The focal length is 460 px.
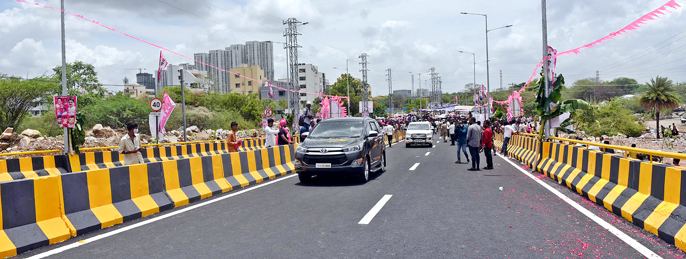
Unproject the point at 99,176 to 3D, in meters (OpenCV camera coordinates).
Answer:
(-3.59, 0.69, 6.84)

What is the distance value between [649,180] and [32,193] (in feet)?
26.3

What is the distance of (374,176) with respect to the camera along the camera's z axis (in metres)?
12.5

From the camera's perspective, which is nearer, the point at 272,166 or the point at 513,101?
the point at 272,166

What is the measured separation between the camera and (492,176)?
12125 millimetres

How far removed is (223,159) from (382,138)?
514 cm

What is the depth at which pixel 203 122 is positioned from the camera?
46125mm

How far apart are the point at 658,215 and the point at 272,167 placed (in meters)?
9.32

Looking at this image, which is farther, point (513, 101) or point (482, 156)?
point (513, 101)

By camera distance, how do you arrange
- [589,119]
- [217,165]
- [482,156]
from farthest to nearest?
[589,119], [482,156], [217,165]

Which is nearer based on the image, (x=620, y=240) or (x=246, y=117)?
(x=620, y=240)

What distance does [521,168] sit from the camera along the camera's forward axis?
14359mm

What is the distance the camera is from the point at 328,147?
10.9m

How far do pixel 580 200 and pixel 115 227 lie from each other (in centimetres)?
758

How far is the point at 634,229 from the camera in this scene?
5918 millimetres

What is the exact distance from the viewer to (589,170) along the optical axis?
8.91m

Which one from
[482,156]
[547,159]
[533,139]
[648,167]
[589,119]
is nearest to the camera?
[648,167]

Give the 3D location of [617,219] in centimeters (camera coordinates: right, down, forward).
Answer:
(386, 127, 651)

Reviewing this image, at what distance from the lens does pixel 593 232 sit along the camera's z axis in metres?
5.82

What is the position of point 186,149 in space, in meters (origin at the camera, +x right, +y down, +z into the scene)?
(-6.56, 0.85, 19.42)

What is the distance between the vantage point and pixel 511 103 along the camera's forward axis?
32.8 m

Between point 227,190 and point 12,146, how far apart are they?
21955 millimetres

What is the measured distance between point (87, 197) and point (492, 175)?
9.62 metres
